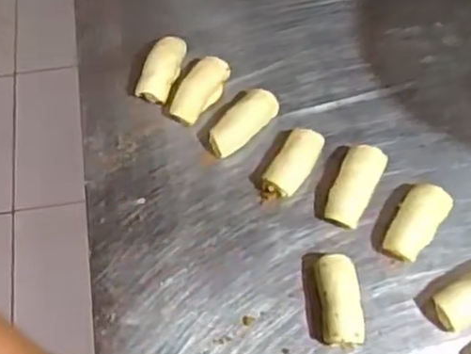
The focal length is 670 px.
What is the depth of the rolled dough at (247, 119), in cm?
69.3
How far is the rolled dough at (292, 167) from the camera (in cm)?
66.0
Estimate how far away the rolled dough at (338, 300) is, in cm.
59.1
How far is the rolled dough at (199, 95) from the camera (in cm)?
71.4
